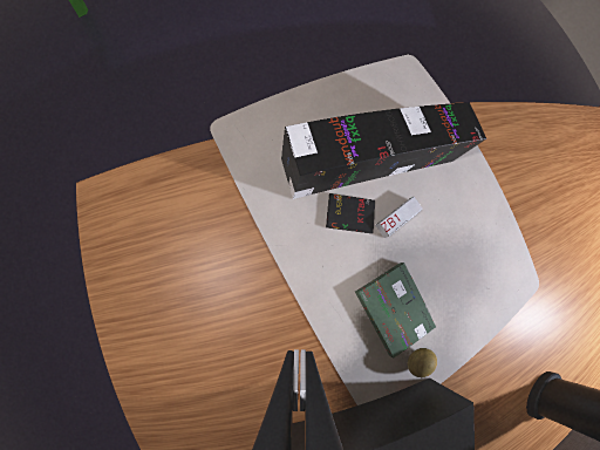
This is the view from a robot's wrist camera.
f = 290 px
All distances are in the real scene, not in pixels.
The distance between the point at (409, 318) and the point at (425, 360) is 2.2 in.
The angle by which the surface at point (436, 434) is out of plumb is 90°.
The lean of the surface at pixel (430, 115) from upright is 90°.
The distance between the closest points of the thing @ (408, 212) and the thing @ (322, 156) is 1.4 in.
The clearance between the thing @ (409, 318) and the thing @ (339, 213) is 1.9 in.
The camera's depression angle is 78°.
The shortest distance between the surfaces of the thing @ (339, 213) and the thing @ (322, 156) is 0.2 in.
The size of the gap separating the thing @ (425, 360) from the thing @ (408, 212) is 5.6 in.
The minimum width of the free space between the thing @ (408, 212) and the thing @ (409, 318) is 1.4 in.
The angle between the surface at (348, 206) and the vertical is 90°.
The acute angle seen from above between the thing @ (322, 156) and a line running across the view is 16°.
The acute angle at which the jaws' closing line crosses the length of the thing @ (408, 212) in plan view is 36°.
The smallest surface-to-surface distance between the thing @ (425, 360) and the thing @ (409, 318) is 0.3 in.
